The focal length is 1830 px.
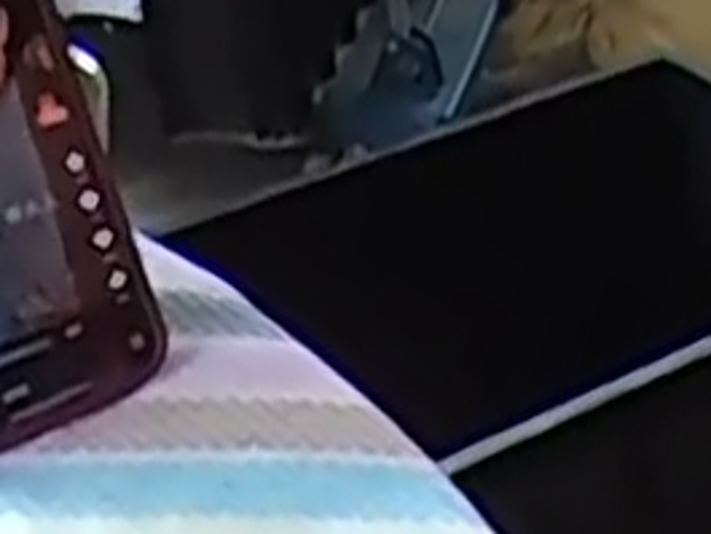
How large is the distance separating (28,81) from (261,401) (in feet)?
0.363

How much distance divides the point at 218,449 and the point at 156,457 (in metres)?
0.017

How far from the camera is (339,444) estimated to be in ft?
1.657

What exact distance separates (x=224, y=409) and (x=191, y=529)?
5.1cm

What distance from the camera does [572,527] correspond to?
5.032 feet

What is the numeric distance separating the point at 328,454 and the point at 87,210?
3.91 inches

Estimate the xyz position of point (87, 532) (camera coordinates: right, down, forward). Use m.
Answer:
(-0.068, 0.068, 0.484)

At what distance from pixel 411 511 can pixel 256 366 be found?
0.276 feet

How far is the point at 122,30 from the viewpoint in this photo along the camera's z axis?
82.13 inches

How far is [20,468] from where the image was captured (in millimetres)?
509

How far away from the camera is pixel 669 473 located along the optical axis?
1.523 metres

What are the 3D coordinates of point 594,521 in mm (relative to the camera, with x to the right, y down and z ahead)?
(200, 214, 1537)

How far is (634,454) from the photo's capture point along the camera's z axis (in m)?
1.504

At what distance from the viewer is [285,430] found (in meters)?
0.513

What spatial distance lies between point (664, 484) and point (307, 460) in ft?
3.534

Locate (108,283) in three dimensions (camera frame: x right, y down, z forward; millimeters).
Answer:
(-69, 4, 533)

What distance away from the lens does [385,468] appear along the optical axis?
49.5cm

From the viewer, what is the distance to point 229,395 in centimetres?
53.0
